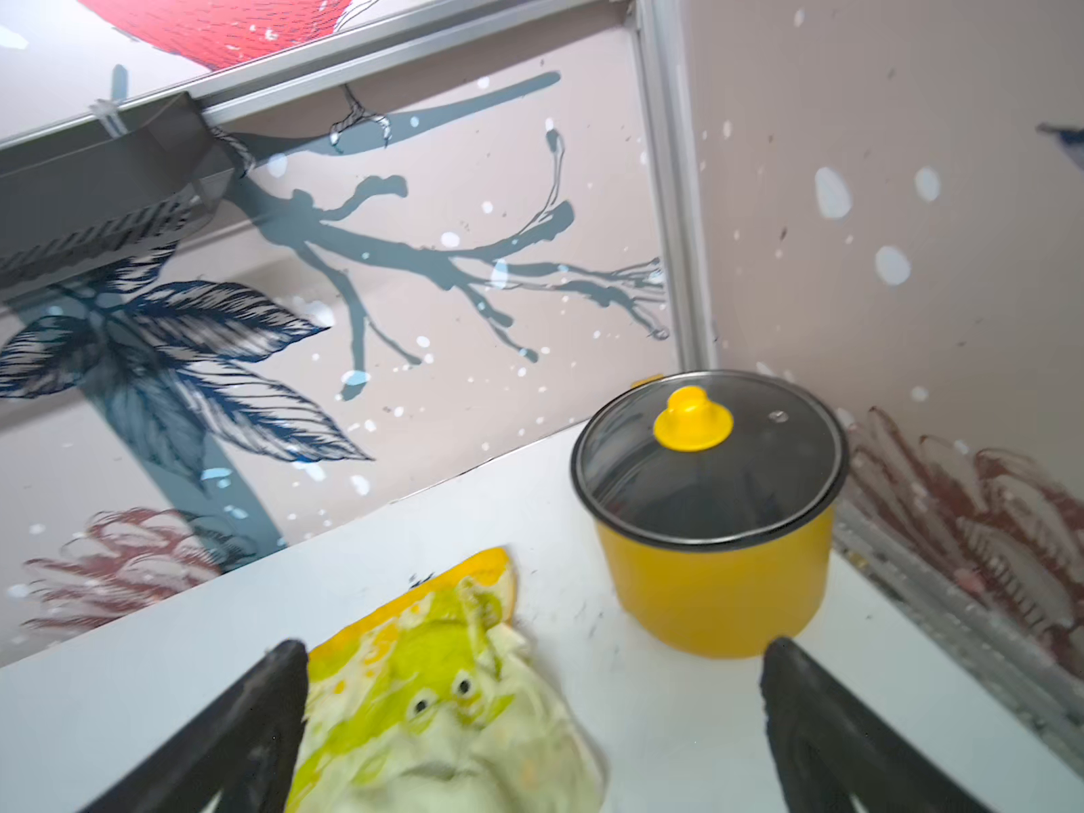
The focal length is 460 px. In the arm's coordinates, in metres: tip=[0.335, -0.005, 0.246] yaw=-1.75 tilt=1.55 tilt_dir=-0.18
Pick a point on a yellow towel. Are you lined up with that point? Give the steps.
Yellow towel: pixel (441, 726)
Where the gripper would land if lowered straight down: below the image
Gap right in the image ≈ -0.136 m
Gap up in the image ≈ 0.124 m
Image right, in the arm's axes = (cos(yaw), sin(yaw)) = (cos(-1.75), sin(-1.75)) = (-0.178, -0.984)
Image up, in the arm's axes = (-sin(yaw), cos(yaw)) = (0.984, -0.178)
Move = gap right × image right + gap up × image up = -0.136 × (-0.178, -0.984) + 0.124 × (0.984, -0.178) = (0.146, 0.112) m
Target = tip + move = (0.335, -0.005) + (0.146, 0.112) = (0.481, 0.107) m
Distance to move = √(0.146² + 0.112²) = 0.184 m
Lined up (within 0.02 m)? 0.184 ≥ 0.02, so no
